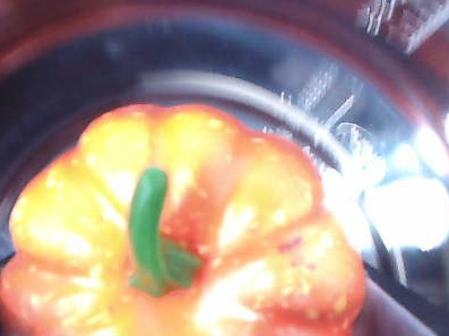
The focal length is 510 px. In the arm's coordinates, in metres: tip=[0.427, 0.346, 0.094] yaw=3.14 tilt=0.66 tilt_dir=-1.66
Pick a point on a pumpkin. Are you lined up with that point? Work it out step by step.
Pumpkin: pixel (179, 322)
Going straight down, the gripper lands at: (181, 266)
Error right in the image ≈ -0.004 m
Error up in the image ≈ -0.014 m
Image right, in the arm's axes = (cos(yaw), sin(yaw)) = (cos(3.14), sin(3.14)) = (-1.000, 0.002)
Image up, in the arm's axes = (-sin(yaw), cos(yaw)) = (-0.002, -1.000)
Move = error right · image right + error up · image up = -0.004 · (-1.000, 0.002) + (-0.014) · (-0.002, -1.000) = (0.004, 0.014) m
New position = tip + move = (0.427, 0.346) + (0.004, 0.014) = (0.431, 0.360) m
Length of the move = √(0.004² + 0.014²) = 0.015 m
Lined up (within 0.02 m)? 0.015 < 0.02, so yes
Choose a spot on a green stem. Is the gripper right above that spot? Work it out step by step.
Green stem: pixel (152, 239)
Going straight down, the gripper lands at: (181, 266)
Error right in the image ≈ -0.009 m
Error up in the image ≈ 0.000 m
Image right, in the arm's axes = (cos(yaw), sin(yaw)) = (cos(3.14), sin(3.14)) = (-1.000, 0.002)
Image up, in the arm's axes = (-sin(yaw), cos(yaw)) = (-0.002, -1.000)
Move = error right · image right + error up · image up = -0.009 · (-1.000, 0.002) + 0.000 · (-0.002, -1.000) = (0.009, 0.000) m
New position = tip + move = (0.427, 0.346) + (0.009, 0.000) = (0.436, 0.346) m
Length of the move = √(0.009² + 0.000²) = 0.009 m
Lined up (within 0.02 m)? 0.009 < 0.02, so yes
